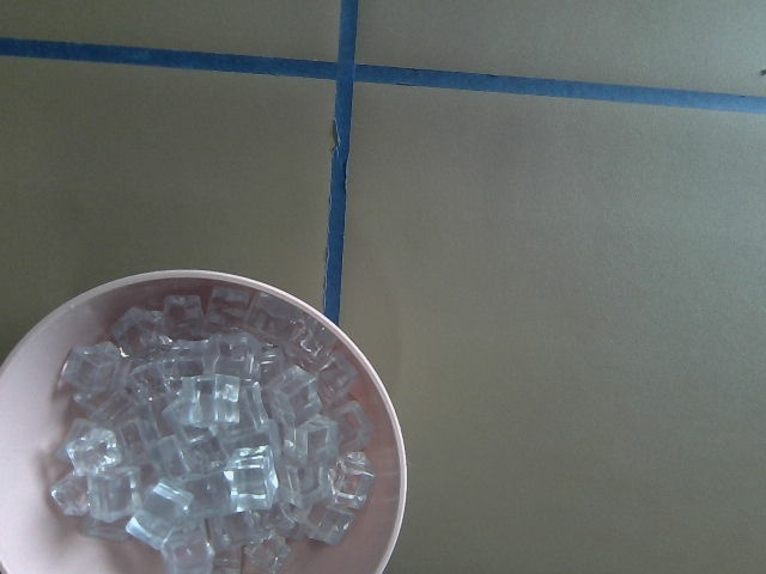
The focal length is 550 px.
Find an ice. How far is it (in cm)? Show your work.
Location: (113, 489)
Endpoints: (113, 469), (113, 521)
Size in pixels = 521 - 469 = 52 px
True size ≈ 2.9 cm
Distance = focal length × true size / size in pixels = 550 × 2.9 / 52 = 30.7 cm
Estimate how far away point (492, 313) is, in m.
0.36
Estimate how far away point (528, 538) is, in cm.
37.7
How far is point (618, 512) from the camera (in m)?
0.38
